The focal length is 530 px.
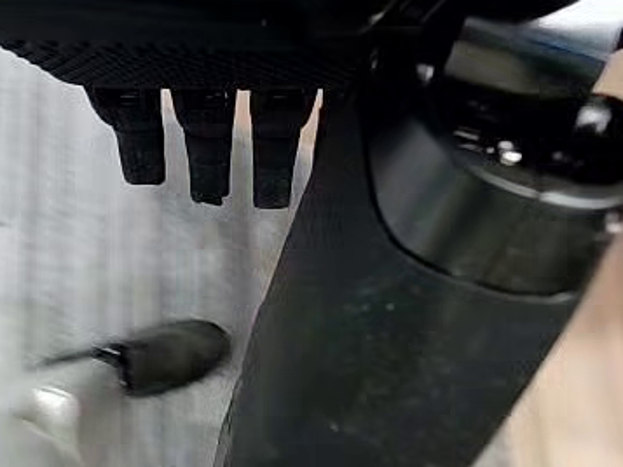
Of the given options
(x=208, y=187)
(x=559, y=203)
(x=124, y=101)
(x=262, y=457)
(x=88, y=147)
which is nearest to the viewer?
(x=559, y=203)

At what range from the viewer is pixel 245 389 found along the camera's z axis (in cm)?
8.2

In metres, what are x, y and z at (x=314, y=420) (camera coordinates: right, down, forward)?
(0.000, 0.024, 0.072)

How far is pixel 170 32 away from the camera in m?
0.062

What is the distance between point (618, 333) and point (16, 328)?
56.5cm

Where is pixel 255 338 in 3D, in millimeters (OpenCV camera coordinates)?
(-9, 16, 81)

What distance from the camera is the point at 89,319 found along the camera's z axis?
1.663ft

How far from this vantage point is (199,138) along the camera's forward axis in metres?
0.155

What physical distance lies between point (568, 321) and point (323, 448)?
3.5 centimetres

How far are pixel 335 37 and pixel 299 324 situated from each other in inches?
1.43

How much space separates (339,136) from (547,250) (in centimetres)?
2.5

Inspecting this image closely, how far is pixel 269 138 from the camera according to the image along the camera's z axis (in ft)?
0.483

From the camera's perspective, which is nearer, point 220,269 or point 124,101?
point 124,101

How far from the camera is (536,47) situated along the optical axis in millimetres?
59

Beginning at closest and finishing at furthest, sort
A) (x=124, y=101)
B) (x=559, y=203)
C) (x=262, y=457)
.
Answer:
1. (x=559, y=203)
2. (x=262, y=457)
3. (x=124, y=101)

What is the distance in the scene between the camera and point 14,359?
1.602ft

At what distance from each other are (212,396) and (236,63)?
0.485m

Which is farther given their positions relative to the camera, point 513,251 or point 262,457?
point 262,457

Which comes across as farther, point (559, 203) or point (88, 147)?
point (88, 147)

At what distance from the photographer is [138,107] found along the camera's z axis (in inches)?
4.91

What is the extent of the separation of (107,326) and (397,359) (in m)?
0.497

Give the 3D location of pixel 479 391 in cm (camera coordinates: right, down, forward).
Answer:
(1.9, 1.8, 6.6)

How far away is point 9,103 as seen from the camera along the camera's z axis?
51.8 cm
